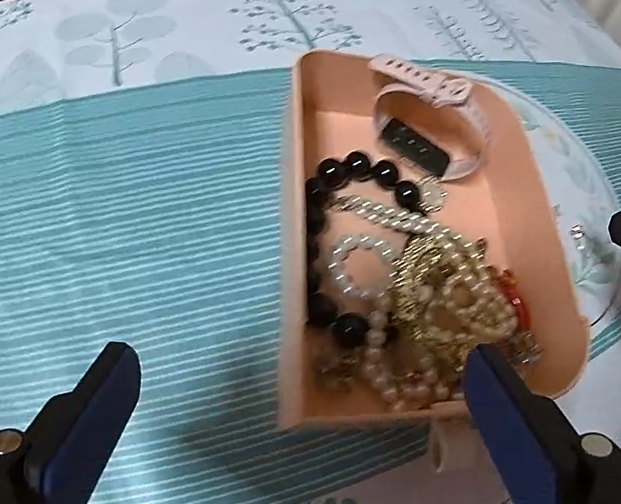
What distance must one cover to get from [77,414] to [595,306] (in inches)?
10.79

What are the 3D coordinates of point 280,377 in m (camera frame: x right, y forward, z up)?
(-0.012, 0.186, -0.052)

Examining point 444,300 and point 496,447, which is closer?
point 496,447

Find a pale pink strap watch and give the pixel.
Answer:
[440, 109]

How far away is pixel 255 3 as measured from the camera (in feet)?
0.971

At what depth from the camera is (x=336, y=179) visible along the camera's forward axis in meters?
0.224

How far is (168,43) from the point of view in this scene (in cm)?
26.0

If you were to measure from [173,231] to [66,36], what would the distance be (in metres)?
0.169

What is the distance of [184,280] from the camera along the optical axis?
19.8cm

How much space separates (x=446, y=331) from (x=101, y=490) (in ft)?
0.523

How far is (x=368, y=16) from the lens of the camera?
0.315m

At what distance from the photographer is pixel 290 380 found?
0.519 feet

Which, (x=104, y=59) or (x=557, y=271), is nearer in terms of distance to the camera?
(x=557, y=271)

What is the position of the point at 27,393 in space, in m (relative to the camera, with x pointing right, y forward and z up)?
(-0.118, 0.160, -0.061)

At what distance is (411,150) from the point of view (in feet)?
0.810

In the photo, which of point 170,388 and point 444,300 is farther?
point 444,300

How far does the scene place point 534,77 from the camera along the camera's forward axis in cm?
33.3

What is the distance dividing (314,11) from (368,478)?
30.1cm
